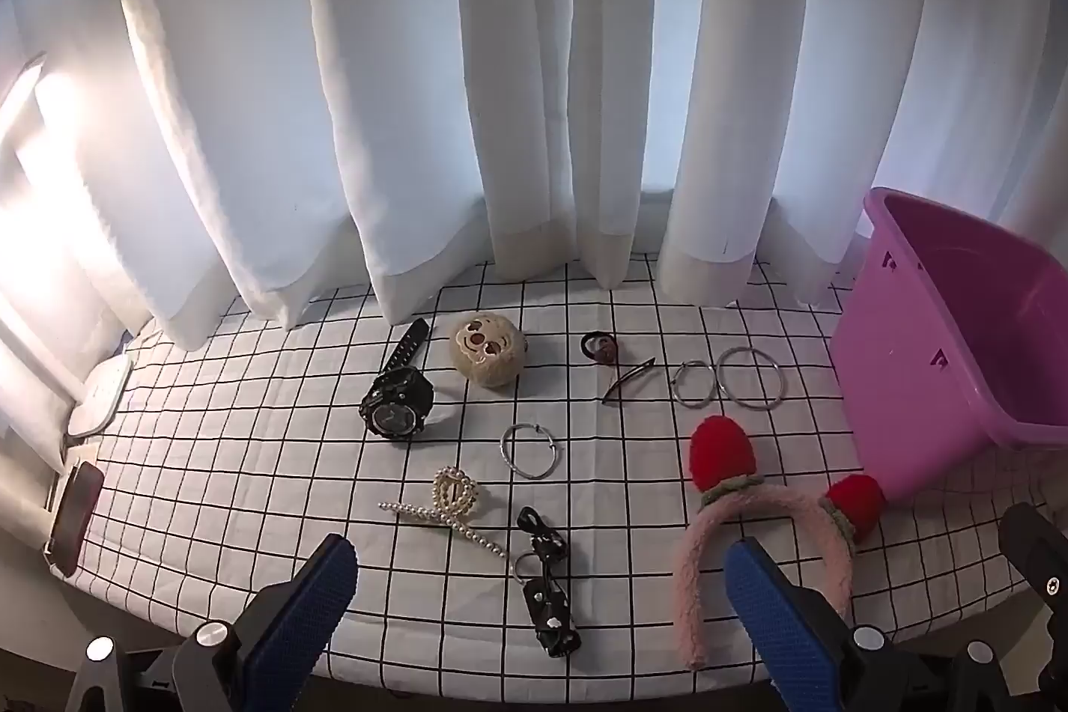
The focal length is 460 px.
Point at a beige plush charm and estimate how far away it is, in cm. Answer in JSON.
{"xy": [485, 344], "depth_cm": 40.5}
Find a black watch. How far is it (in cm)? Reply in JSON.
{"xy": [398, 404], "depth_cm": 36.9}
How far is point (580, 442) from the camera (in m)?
0.392
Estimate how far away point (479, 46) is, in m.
0.266
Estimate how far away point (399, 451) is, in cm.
40.1
